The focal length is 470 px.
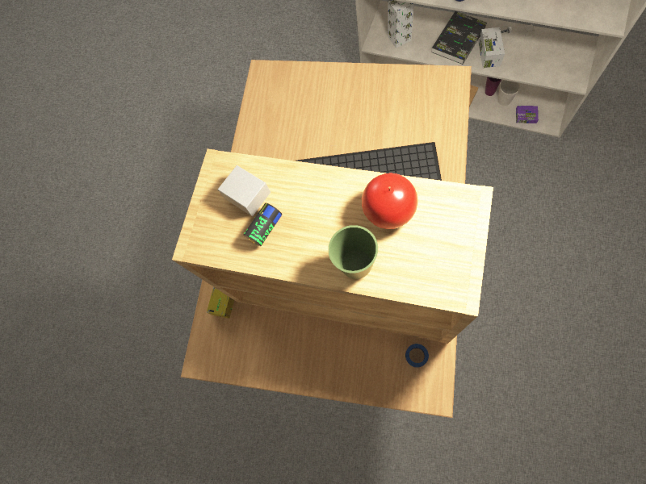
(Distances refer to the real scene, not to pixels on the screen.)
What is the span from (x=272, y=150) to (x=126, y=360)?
1293 millimetres

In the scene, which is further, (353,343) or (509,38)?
(509,38)

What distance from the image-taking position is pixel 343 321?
40.10 inches

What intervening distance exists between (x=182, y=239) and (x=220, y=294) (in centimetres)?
31.6

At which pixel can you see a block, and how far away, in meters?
(244, 190), 0.735 meters

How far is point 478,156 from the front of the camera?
6.823ft

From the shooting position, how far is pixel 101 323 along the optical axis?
2.06m

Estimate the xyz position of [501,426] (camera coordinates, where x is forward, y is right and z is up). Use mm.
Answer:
(1728, 658, -679)

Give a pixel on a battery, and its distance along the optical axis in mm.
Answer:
(262, 224), 718 mm

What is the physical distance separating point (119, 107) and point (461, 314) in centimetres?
229.1

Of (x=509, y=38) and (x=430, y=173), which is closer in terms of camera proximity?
(x=430, y=173)

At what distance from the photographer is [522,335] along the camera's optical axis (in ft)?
5.97

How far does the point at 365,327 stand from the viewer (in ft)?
3.36

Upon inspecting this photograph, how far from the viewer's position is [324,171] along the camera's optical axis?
769 mm

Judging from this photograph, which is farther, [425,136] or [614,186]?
[614,186]

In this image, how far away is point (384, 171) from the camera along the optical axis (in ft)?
3.68

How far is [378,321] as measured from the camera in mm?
1009

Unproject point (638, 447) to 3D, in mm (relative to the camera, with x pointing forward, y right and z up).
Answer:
(1652, 1110, -723)

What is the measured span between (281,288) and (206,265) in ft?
0.61

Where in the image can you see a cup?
(353, 251)
